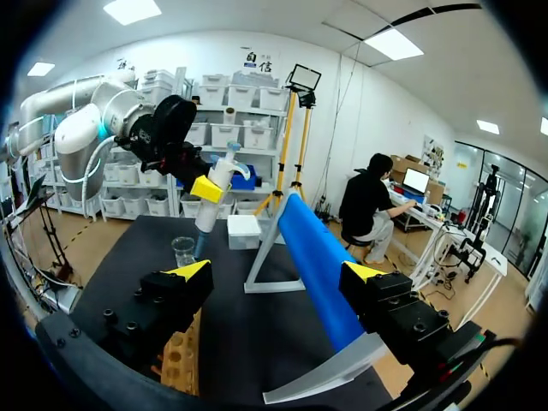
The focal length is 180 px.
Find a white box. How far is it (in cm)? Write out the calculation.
Position in the image: (244, 230)
Endpoints: (228, 232), (260, 232)
Size in pixels = 260 − 228 = 32 px
True size ≈ 10.4 cm
Distance = focal length × true size ÷ size in pixels = 180 × 10.4 ÷ 32 = 58.5 cm
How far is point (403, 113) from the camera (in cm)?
253.4
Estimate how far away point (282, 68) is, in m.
1.93
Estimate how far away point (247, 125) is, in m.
1.63
